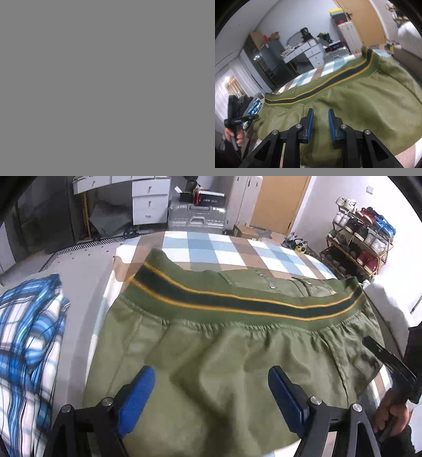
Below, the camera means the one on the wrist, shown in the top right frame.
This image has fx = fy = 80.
Between the point at (350, 97) and the point at (383, 55), the one closer to the camera is the point at (350, 97).
Between the point at (274, 149) and the point at (350, 113), the one that comes first in depth is the point at (274, 149).
Given the point at (321, 31) and the point at (309, 129), the farther one from the lens is the point at (321, 31).
